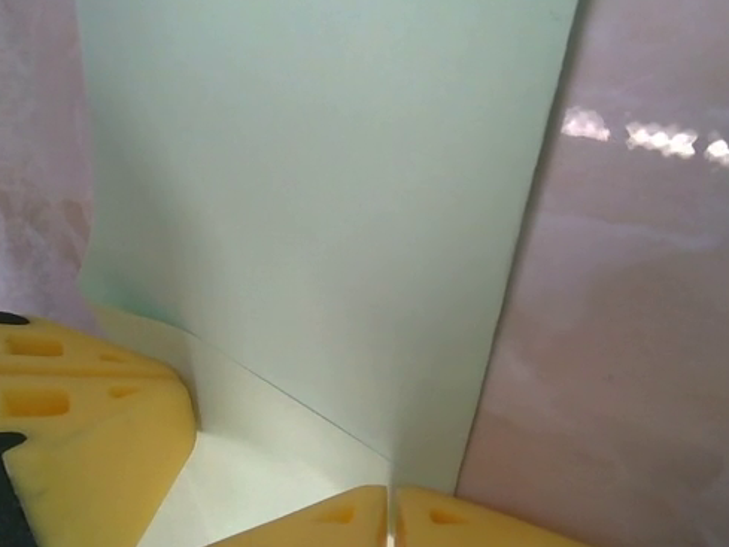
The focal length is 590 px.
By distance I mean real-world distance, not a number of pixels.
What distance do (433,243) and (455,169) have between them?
0.034 feet

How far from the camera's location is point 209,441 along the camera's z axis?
12.1 centimetres

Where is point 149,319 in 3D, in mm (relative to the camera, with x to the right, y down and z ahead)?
(-45, 10, 125)

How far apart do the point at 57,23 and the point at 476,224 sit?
0.329ft

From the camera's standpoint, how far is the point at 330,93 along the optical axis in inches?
3.27

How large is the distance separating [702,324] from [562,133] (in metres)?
0.025

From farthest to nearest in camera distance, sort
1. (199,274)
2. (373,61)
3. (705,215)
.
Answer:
(199,274) > (373,61) > (705,215)

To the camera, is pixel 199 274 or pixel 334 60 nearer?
pixel 334 60

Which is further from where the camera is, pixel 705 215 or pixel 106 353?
pixel 106 353

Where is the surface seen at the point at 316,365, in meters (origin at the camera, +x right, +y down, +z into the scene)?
(-0.008, 0.015, 0.097)

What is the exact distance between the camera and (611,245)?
63 mm

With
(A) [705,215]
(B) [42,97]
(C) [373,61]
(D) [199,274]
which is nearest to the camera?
(A) [705,215]

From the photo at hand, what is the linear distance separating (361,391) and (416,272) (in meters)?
0.023

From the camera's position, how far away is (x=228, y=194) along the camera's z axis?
0.330 feet

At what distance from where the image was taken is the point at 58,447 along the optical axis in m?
0.086

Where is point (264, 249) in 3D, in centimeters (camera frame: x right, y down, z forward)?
(-1.6, -0.4, 9.8)

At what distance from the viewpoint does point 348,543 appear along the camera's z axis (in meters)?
0.070

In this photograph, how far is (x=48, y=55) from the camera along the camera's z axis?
12.6 centimetres

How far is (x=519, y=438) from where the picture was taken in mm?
76

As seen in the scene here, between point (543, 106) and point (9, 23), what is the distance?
0.125 meters

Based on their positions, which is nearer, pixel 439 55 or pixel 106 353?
pixel 439 55

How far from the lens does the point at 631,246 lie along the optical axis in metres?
0.062

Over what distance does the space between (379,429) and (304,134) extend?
46 mm
